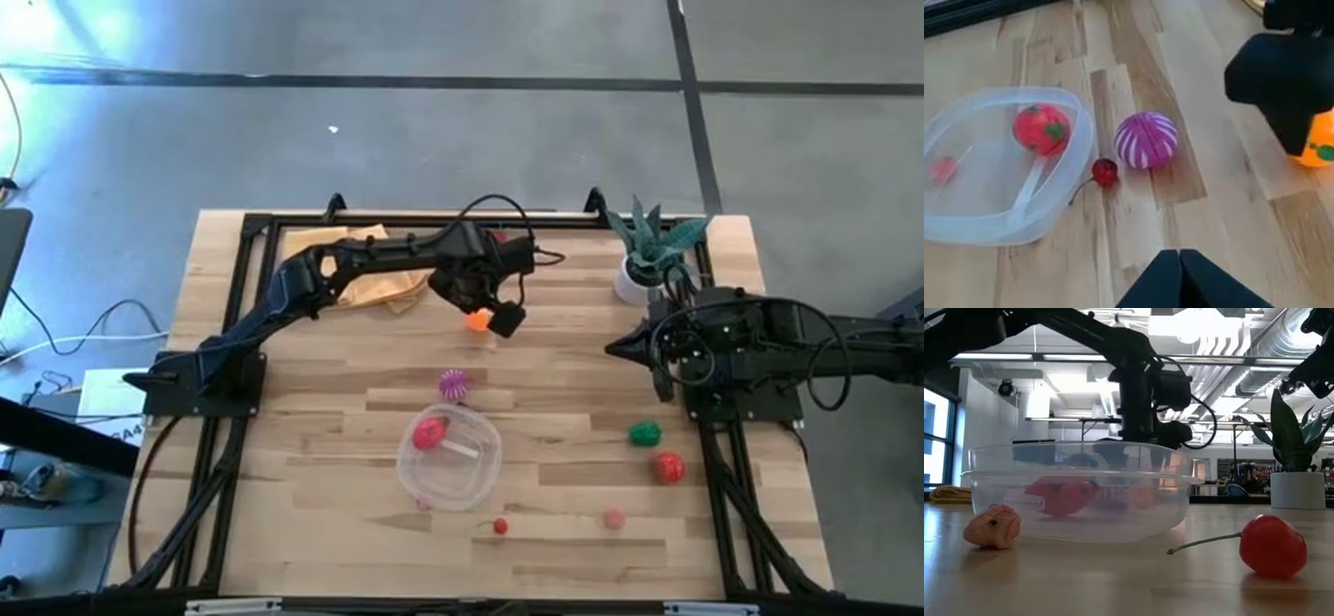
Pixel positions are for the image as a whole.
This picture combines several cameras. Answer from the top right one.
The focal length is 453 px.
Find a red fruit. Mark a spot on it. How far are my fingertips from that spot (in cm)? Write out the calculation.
Where the fingertips would meet: pixel (1183, 268), depth ≈ 10.9 cm
Red fruit: pixel (1041, 127), depth ≈ 42.3 cm
Ahead = object depth − fingertip depth = 42.3 − 10.9 = 31.4 cm
Right of the fingertips ≈ -10.3 cm
Down from the fingertips ≈ -7.9 cm
Total distance = √(ahead² + right² + down²) = √(31.4² + (-10.3)² + (-7.9)²) = 34.0 cm
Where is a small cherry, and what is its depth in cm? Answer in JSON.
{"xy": [1103, 172], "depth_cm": 40.1}
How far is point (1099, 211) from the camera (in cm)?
38.8
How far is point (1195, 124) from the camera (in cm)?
43.8
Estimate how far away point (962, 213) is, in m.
0.418
